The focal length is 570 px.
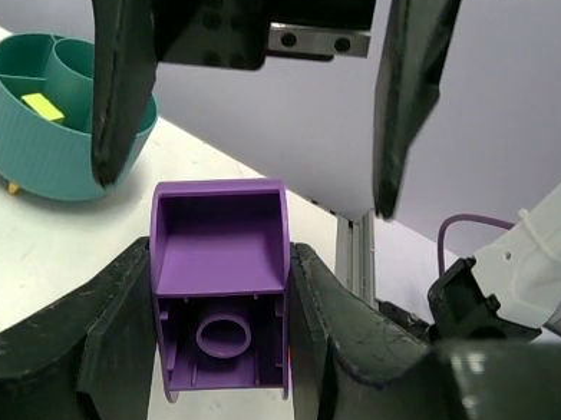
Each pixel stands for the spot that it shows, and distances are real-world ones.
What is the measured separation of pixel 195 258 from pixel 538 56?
64.2 centimetres

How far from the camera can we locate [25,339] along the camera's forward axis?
0.263ft

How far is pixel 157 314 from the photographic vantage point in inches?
5.37

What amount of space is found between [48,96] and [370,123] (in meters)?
0.413

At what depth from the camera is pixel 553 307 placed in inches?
18.30

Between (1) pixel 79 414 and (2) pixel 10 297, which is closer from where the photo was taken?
(1) pixel 79 414

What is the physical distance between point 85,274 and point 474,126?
0.506 m

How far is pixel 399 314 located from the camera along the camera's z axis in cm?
65.3

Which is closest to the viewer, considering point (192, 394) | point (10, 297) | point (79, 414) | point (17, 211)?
point (79, 414)

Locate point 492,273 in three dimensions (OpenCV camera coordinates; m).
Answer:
(0.175, 0.052, 0.478)

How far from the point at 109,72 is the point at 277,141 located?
61.4cm

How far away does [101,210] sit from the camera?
52.2 centimetres

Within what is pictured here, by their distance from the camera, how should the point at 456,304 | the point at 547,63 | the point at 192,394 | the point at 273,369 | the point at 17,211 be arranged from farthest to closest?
the point at 547,63 → the point at 456,304 → the point at 17,211 → the point at 192,394 → the point at 273,369

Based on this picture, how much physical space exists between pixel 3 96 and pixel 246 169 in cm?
34.3

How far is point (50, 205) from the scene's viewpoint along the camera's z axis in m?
0.491

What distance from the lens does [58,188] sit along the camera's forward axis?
46.7 cm

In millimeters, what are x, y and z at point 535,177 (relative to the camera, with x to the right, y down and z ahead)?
(331, -43, 749)

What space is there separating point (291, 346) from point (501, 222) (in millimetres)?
710

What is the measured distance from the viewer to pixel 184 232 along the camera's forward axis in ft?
0.478

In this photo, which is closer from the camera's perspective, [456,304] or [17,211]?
[17,211]

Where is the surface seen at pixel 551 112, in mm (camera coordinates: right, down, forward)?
(328, -119, 697)

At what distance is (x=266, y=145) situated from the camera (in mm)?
762

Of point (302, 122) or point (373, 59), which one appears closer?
point (373, 59)
